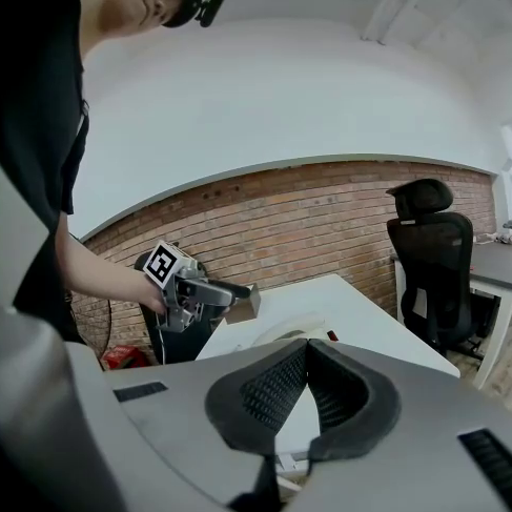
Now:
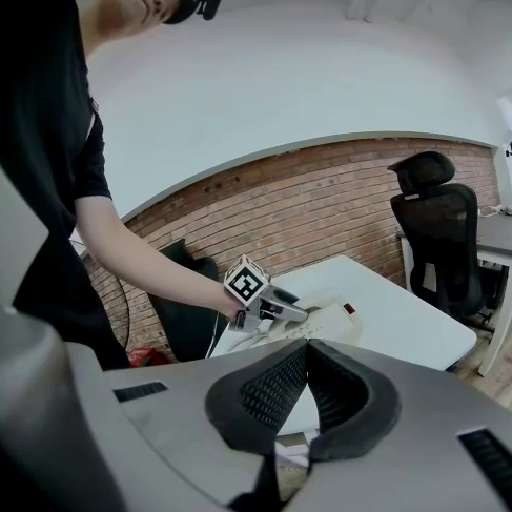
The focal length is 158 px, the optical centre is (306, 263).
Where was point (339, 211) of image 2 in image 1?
[334, 230]
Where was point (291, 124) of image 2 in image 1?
[295, 140]
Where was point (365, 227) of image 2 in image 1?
[359, 248]
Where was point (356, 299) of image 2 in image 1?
[340, 325]
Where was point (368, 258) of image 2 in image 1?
[360, 278]
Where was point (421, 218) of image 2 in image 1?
[415, 242]
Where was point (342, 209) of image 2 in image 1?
[338, 228]
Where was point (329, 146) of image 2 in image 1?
[331, 165]
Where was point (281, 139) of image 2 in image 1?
[283, 154]
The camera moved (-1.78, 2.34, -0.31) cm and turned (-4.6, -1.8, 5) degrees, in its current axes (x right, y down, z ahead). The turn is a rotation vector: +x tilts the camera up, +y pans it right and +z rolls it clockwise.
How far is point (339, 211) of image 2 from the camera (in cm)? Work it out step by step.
Match in image 1: (334, 230)
Lens distortion: small
Corrected for the turn = (334, 230) rotated by (4.6, 1.8, -5) degrees = (336, 214)
Disparity in x = 336 - 339 = -3 px, too small to triangulate
Estimated depth ≈ 96.3 cm
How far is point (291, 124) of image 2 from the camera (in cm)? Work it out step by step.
Match in image 1: (295, 140)
Lens distortion: too large to triangulate
Estimated depth ≈ 69.6 cm
